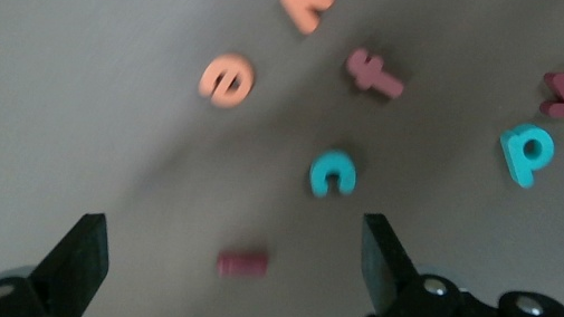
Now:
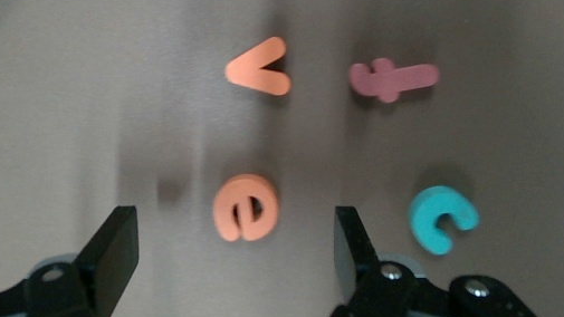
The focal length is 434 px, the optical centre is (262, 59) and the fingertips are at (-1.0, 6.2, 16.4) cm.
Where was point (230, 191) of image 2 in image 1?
[227, 62]
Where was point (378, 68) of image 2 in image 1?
[371, 62]
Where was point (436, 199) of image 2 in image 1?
[337, 159]
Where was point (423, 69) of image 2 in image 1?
[395, 84]
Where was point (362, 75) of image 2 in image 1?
[359, 59]
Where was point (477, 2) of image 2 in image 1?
[456, 71]
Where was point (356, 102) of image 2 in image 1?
[341, 72]
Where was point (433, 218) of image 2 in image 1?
[328, 170]
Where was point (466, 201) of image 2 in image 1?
[354, 173]
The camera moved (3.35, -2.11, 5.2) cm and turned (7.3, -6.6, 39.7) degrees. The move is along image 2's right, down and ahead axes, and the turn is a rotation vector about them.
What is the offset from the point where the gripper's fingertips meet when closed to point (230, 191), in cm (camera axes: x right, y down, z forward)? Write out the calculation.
Match in image 1: (227, 62)
Lens distortion: small
Without the rotation = (227, 62) rotated by (-7.3, 6.6, -39.7) degrees = (302, 118)
Disparity in y = 118 − 191 = -73 px
Pixels from centre = 118 − 59 = 59 px
Depth = (focal length × move down − pixels from centre × move ahead) / disparity = (434 × (-2.11) − 59 × 5.2) / (-73) = (-915.74 − 306.8) / (-73) = -1222.54 / (-73) = 16.7 cm
Right of the camera = (x − centre x) × depth / focal length = (230 − 262) × 16.7 / 434 = -1.2 cm
Down from the camera = (y − centre y) × depth / focal length = (191 − 59) × 16.7 / 434 = 5.1 cm
Offset = (right, down, depth) − fingertips = (-1.2, 5.1, 16.7) − (-1.0, 6.2, 16.4) = (-0.2, -1.1, 0.3) cm
Is that point where the fingertips would close? maybe
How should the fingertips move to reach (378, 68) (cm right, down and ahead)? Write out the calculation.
Match in image 1: (371, 62)
Lens distortion: small
Without the rotation = (371, 62) rotated by (-7.3, 6.6, -39.7) degrees = (416, 24)
Disparity in y = 24 − 68 = -44 px
Pixels from centre = 24 − 59 = -35 px
Depth = (focal length × move down − pixels from centre × move ahead) / disparity = (434 × (-2.11) − (-35) × 5.2) / (-44) = (-915.74 − (-182)) / (-44) = -733.74 / (-44) = 16.7 cm
Right of the camera = (x − centre x) × depth / focal length = (378 − 262) × 16.7 / 434 = 4.5 cm
Down from the camera = (y − centre y) × depth / focal length = (68 − 59) × 16.7 / 434 = 0.3 cm
Offset = (right, down, depth) − fingertips = (4.5, 0.3, 16.7) − (-1.0, 6.2, 16.4) = (5.5, -5.9, 0.3) cm
Is that point where the fingertips would close? no
